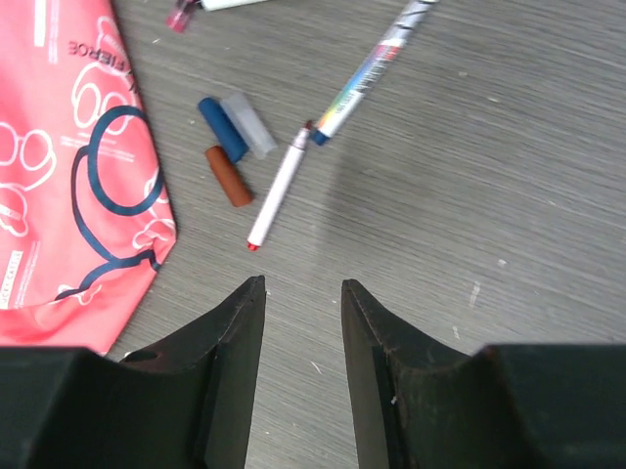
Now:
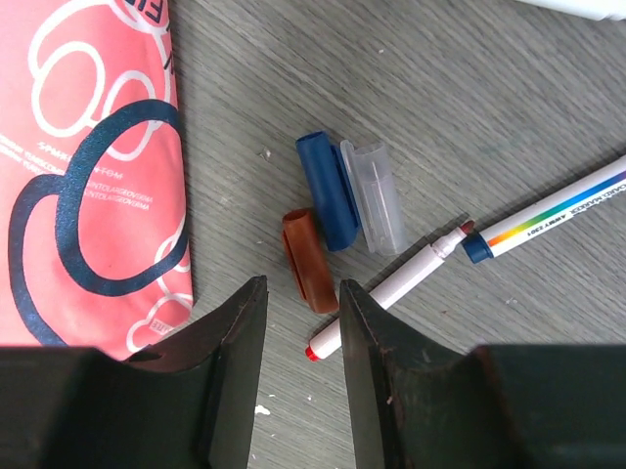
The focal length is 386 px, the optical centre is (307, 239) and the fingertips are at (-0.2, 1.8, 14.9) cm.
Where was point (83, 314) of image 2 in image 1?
[107, 224]
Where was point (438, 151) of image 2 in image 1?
[276, 88]
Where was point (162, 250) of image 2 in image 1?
[147, 188]
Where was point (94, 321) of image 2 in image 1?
[113, 230]
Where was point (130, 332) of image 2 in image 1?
[134, 237]
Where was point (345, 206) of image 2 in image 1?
[232, 134]
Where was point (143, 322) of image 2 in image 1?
[142, 232]
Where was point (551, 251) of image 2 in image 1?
[372, 125]
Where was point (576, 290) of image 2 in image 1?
[407, 149]
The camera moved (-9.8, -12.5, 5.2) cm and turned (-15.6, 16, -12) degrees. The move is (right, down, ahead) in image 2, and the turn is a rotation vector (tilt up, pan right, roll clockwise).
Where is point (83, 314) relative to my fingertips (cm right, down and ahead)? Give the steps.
Match in image 1: (107, 224)
Lens distortion: small
Without the rotation = (107, 224) rotated by (15.6, -16, 12) degrees = (-58, 29)
Shift in y = 29 - 314 = -285 px
Pixels from centre = 29 - 239 = -210 px
Depth = (focal length * move down - pixels from centre * move ahead) / shift = (386 * (-12.5) - (-210) * 5.2) / (-285) = (-4825 - (-1092)) / (-285) = -3733 / (-285) = 13.1 cm
Right of the camera = (x - centre x) * depth / focal length = (83 - 307) * 13.1 / 386 = -7.6 cm
Down from the camera = (y - centre y) * depth / focal length = (314 - 239) * 13.1 / 386 = 2.5 cm
Offset = (right, down, depth) - fingertips = (-7.6, 2.5, 13.1) - (-0.2, 1.8, 14.9) = (-7.4, 0.7, -1.8) cm
Would the fingertips close on that exact spot? no
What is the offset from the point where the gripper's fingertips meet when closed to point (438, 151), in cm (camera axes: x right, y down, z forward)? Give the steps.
Match in image 1: (276, 88)
Lens distortion: small
Without the rotation = (276, 88) rotated by (15.6, -16, 12) degrees = (200, -82)
Shift in x = 200 - 438 = -238 px
Pixels from centre = 200 - 307 = -107 px
Depth = (focal length * move right - pixels from centre * move ahead) / shift = (386 * (-9.8) - (-107) * 5.2) / (-238) = (-3782.8 - (-556.4)) / (-238) = -3226.4 / (-238) = 13.6 cm
Right of the camera = (x - centre x) * depth / focal length = (438 - 307) * 13.6 / 386 = 4.6 cm
Down from the camera = (y - centre y) * depth / focal length = (151 - 239) * 13.6 / 386 = -3.1 cm
Offset = (right, down, depth) - fingertips = (4.6, -3.1, 13.6) - (-0.2, 1.8, 14.9) = (4.8, -4.9, -1.3) cm
Would the fingertips close on that exact spot? no
